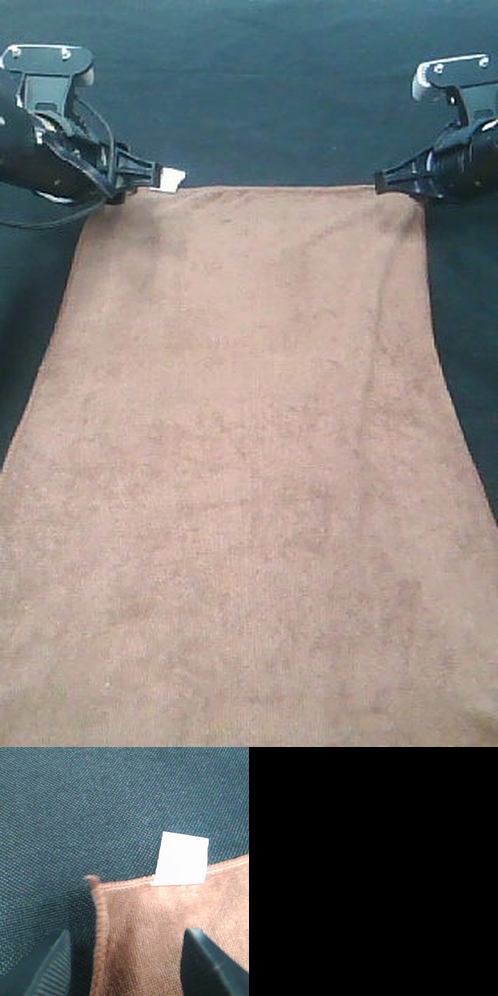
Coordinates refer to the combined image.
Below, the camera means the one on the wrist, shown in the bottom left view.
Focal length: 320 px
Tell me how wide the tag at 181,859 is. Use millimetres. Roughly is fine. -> about 29 mm
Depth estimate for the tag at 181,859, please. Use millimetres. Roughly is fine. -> about 185 mm
